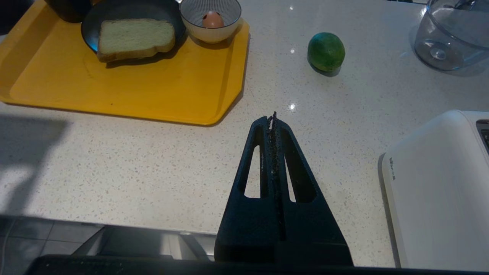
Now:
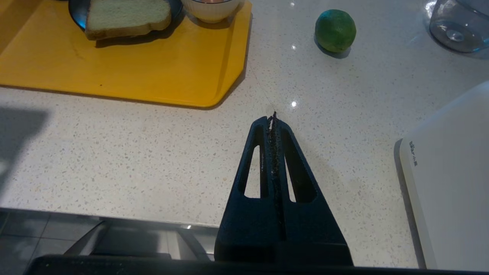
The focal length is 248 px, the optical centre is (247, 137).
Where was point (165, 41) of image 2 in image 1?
[169, 61]
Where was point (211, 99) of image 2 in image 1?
[212, 117]
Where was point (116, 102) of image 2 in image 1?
[126, 119]
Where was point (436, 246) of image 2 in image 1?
[409, 252]
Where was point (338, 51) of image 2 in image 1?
[328, 71]
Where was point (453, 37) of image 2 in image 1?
[436, 55]
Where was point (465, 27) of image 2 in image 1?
[448, 46]
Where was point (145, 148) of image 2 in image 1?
[153, 162]
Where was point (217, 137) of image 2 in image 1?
[218, 152]
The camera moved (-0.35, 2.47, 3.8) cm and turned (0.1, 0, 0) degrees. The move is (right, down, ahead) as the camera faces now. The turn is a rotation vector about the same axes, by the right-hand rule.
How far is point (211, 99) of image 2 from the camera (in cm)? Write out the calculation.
Same point in image 1: (212, 117)
Lens distortion: small
With the camera's turn undone = (212, 117) rotated by (-0.1, 0, 0) degrees = (212, 117)
Disparity in y = 117 - 99 = 18 px
Pixels from centre = 117 - 137 = -20 px
Depth = (focal length * move down - pixels from centre * move ahead) / disparity = (248 * 2.47 - (-20) * 3.8) / 18 = (612.56 - (-76)) / 18 = 688.56 / 18 = 38.3 cm
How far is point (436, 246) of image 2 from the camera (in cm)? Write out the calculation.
Same point in image 1: (409, 252)
Lens distortion: small
With the camera's turn undone = (409, 252) rotated by (-0.1, 0, 0) degrees = (409, 253)
Disparity in x = 409 - 436 = -27 px
Pixels from centre = 409 - 247 = 162 px
Depth = (focal length * move right - pixels from centre * move ahead) / disparity = (248 * (-0.35) - 162 * 3.8) / (-27) = (-86.8 - 615.6) / (-27) = -702.4 / (-27) = 26.0 cm
